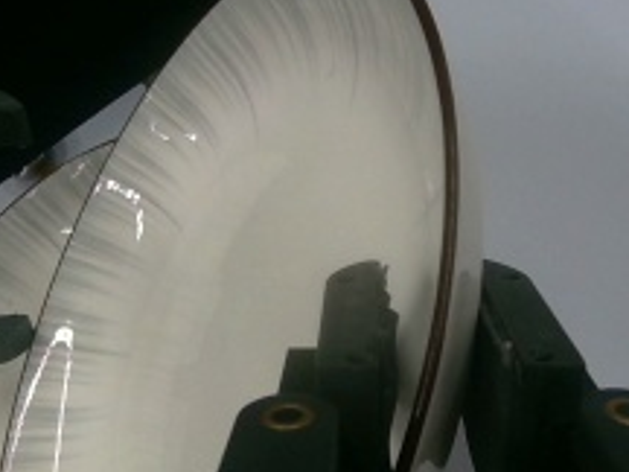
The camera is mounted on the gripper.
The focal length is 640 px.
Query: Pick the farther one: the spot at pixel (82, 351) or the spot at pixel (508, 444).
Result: The spot at pixel (82, 351).
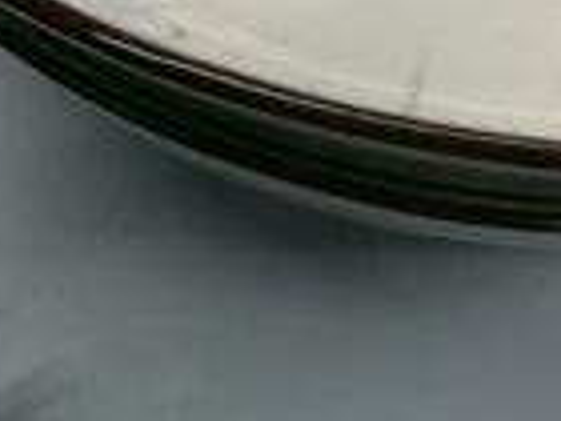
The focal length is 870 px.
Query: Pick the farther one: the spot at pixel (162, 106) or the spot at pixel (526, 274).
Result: The spot at pixel (526, 274).
